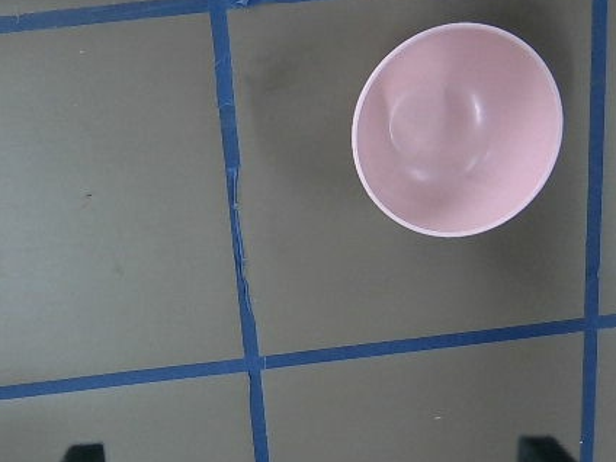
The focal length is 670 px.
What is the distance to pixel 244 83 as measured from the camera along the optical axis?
41.1cm

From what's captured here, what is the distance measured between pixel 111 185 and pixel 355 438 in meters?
0.245

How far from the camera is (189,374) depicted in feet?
1.497

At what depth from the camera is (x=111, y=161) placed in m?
0.411

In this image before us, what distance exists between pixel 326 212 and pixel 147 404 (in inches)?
7.06

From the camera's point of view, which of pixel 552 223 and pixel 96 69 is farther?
pixel 552 223

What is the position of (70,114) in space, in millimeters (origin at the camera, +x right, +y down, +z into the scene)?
(-145, -71, 400)

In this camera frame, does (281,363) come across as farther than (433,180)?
Yes

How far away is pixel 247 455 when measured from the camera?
0.478 meters

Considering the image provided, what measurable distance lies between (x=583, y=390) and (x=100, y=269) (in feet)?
1.140

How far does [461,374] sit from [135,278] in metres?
0.234

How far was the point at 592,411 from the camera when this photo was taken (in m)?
0.504

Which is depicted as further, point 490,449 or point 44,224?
point 490,449

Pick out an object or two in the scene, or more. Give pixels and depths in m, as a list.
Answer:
- bowl [459, 130]: 0.431 m

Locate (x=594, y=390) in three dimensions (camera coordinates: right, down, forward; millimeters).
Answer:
(204, 113, 500)

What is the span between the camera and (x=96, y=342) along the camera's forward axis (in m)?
0.442

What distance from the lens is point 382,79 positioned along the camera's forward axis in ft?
1.319

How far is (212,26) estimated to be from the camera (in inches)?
15.72
